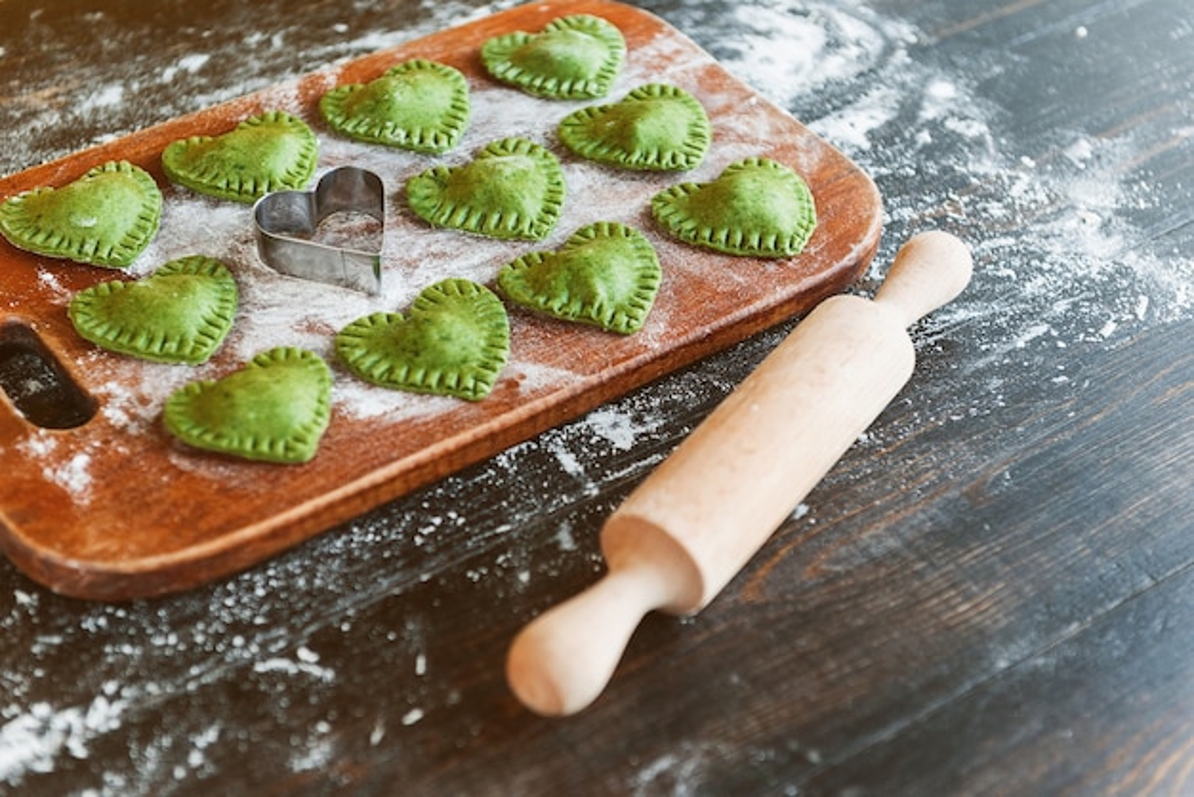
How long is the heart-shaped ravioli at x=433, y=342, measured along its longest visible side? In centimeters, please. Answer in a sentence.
From one end to the other, the heart-shaped ravioli at x=433, y=342 is roughly 7 centimeters.
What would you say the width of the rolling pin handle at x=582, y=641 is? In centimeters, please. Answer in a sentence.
The width across the rolling pin handle at x=582, y=641 works out to 3 centimeters.
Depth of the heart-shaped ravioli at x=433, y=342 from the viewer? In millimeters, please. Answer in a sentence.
The depth of the heart-shaped ravioli at x=433, y=342 is 857 millimeters.
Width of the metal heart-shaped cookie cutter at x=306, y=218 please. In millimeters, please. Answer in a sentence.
Measured across, the metal heart-shaped cookie cutter at x=306, y=218 comes to 58 millimeters.
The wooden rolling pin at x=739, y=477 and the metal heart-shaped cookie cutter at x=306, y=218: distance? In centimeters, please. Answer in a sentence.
Measured point to point, the wooden rolling pin at x=739, y=477 and the metal heart-shaped cookie cutter at x=306, y=218 are 27 centimeters apart.
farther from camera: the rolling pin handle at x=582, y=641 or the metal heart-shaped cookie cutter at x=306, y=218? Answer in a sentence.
When the rolling pin handle at x=582, y=641 and the metal heart-shaped cookie cutter at x=306, y=218 are compared by camera distance, the farther is the metal heart-shaped cookie cutter.
